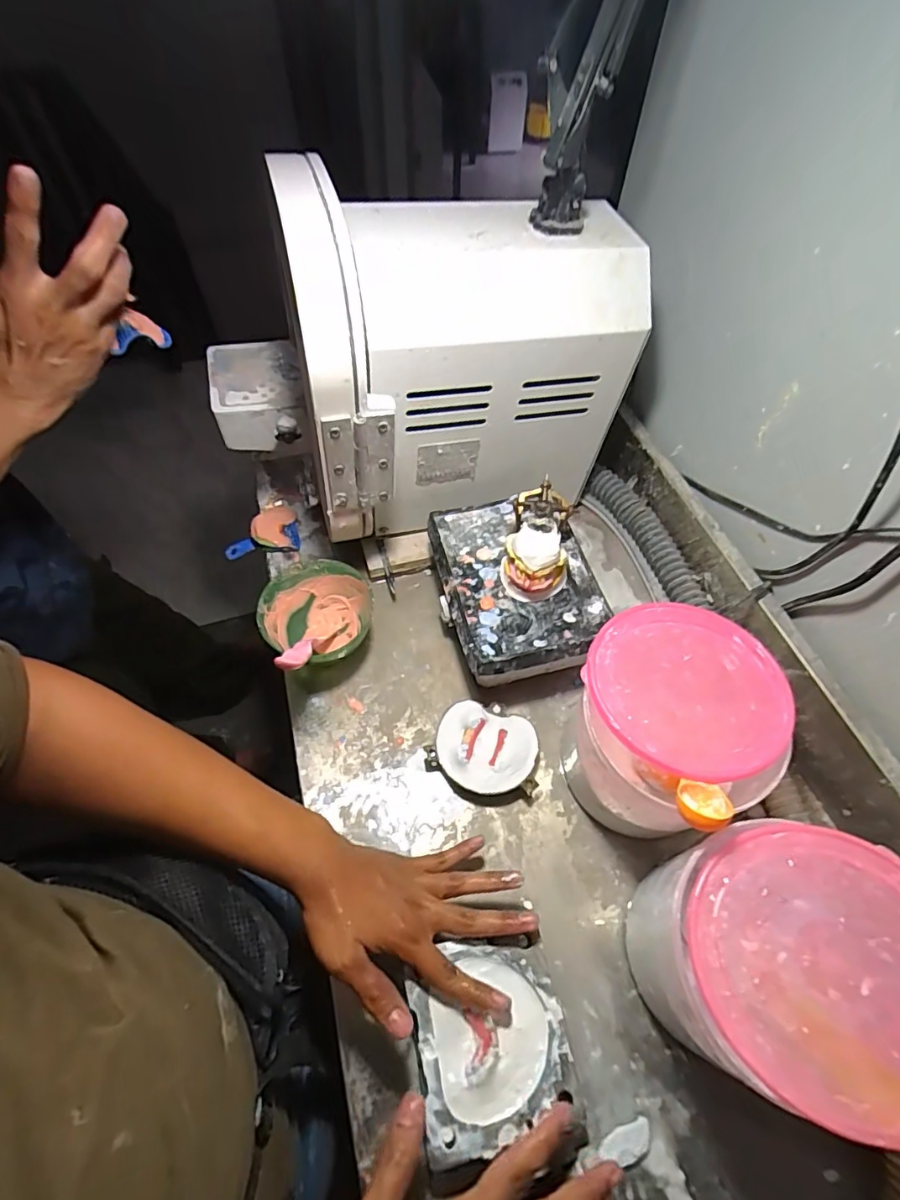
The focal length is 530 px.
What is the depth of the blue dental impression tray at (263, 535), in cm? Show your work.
Endpoints: (225, 551), (300, 541)
Actual size ≈ 10.3 cm
Size in the image = √((300 - 225)² + (551 - 541)²) = 76 px
Distance from the camera = focal length · actual size / size in the image = 530 · 10.3 / 76 = 71.8 cm
